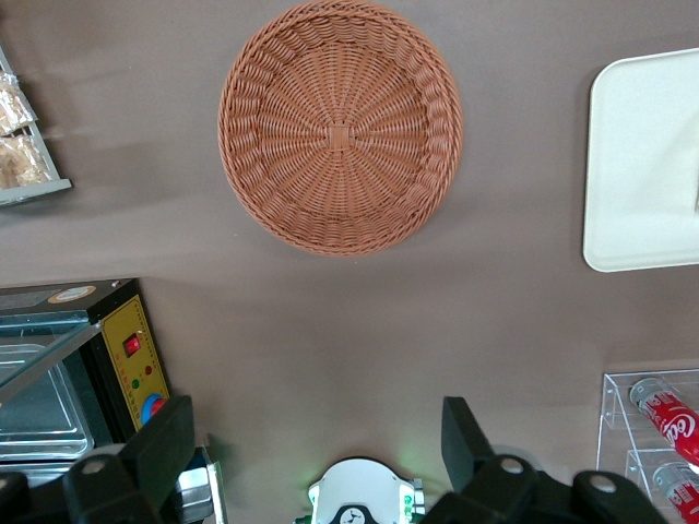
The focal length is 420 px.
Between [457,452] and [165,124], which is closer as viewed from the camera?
[457,452]

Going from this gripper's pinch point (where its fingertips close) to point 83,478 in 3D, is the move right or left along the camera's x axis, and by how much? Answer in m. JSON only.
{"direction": "left", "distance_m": 0.051}

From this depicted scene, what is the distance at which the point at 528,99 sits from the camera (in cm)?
52.0

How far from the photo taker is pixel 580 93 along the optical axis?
0.512 metres

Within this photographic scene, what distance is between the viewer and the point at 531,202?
0.562 m

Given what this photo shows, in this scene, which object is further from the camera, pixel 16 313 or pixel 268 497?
pixel 268 497

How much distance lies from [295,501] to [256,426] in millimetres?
181

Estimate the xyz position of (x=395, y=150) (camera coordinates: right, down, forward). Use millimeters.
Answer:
(56, -151, 545)

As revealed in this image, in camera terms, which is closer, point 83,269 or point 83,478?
point 83,478

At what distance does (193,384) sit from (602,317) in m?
0.650

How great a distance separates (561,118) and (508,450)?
0.522m

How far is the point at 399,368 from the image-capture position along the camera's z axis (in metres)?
0.666

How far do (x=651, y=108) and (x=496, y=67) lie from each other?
0.194m

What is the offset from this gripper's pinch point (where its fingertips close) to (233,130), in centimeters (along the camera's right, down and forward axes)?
(-13.5, -22.2, 35.9)

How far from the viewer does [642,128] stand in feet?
1.699

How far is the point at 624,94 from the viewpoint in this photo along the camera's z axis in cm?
50.7

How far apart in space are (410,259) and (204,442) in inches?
19.64

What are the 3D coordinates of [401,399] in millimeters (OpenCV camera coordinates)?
(79, 213, 686)

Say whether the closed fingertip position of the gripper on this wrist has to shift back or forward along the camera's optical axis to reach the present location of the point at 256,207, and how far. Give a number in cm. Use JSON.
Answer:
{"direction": "forward", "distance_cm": 38.0}

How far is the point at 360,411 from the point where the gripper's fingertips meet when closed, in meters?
0.569

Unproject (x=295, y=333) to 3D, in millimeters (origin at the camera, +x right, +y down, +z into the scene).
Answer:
(-89, 103, 661)

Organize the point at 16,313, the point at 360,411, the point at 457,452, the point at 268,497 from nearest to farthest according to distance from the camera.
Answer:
1. the point at 457,452
2. the point at 16,313
3. the point at 360,411
4. the point at 268,497

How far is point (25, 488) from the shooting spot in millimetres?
104

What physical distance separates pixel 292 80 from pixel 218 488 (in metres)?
0.671

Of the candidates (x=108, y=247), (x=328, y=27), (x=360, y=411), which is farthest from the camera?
(x=360, y=411)

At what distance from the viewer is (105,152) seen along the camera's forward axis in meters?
0.589

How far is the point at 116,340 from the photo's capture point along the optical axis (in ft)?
1.934
